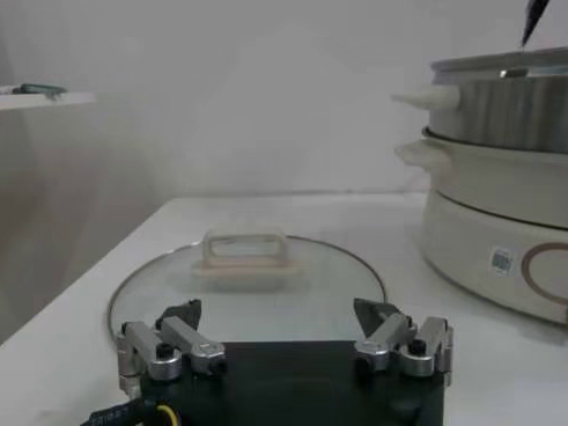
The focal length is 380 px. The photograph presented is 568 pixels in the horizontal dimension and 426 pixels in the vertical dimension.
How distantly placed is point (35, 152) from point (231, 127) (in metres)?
0.414

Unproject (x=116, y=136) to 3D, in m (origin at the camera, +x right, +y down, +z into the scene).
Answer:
(-0.330, -0.151, 0.726)

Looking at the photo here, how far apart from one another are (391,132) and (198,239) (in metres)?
0.399

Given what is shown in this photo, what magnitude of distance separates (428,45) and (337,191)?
0.291 metres

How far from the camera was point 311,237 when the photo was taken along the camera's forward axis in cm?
53.8

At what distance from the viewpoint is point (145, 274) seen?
0.438m

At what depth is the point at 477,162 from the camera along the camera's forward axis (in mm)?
341

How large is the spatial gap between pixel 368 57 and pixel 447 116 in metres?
0.341

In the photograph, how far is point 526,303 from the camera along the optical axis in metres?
0.331

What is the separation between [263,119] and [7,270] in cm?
68.4

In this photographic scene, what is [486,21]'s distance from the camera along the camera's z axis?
638mm

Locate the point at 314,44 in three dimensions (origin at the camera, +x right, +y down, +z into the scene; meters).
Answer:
(0.051, -0.290, 0.661)

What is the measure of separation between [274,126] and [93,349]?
1.644 feet

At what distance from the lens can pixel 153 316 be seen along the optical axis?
354 mm

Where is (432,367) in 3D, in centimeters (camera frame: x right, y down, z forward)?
(6.0, 6.2, 15.6)

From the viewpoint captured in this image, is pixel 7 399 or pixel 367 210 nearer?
pixel 7 399

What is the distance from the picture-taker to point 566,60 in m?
0.277

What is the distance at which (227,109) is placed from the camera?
702 millimetres

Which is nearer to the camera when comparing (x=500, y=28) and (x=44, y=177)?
(x=500, y=28)

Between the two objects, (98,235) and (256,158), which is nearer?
(256,158)

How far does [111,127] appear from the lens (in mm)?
721

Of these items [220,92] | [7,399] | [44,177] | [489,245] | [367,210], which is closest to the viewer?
[7,399]

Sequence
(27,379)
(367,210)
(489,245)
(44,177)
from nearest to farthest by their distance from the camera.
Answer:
(27,379), (489,245), (367,210), (44,177)
